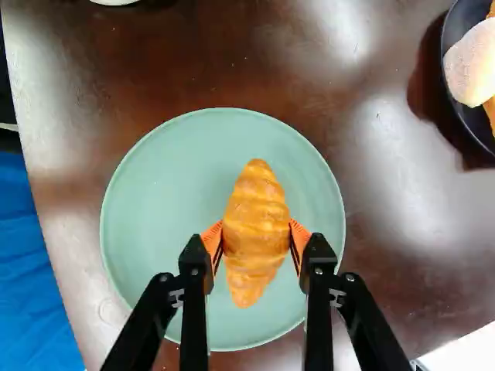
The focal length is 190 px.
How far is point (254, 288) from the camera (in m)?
0.17
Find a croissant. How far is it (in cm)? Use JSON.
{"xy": [255, 232], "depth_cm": 15.3}
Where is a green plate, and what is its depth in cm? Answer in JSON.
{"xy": [168, 189], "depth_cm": 20.2}
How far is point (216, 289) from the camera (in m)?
0.21
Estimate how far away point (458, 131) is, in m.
0.23
